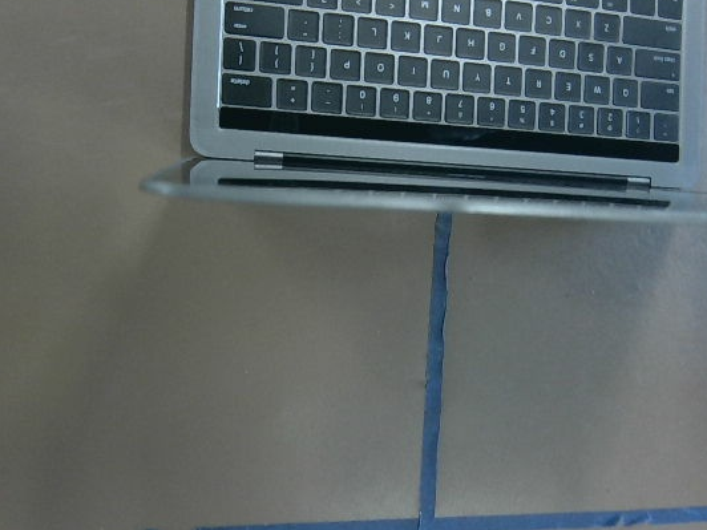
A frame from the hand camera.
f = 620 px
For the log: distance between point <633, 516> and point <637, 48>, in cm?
The distance separating point <633, 516> and point <637, 48> is roughly 29.0 cm.
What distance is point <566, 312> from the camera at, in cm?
Point <566, 312> appears at a camera distance of 37.9 cm.
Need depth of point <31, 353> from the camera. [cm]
The depth at point <31, 353> is 31.4 cm.
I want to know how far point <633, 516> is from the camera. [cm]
The camera is separated from point <633, 516> by 39.3 cm.
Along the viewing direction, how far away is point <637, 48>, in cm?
From the lens, point <637, 48> is about 37.6 cm away.
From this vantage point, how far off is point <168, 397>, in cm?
From the viewpoint of this photo, point <168, 397> is 33.0 cm away.
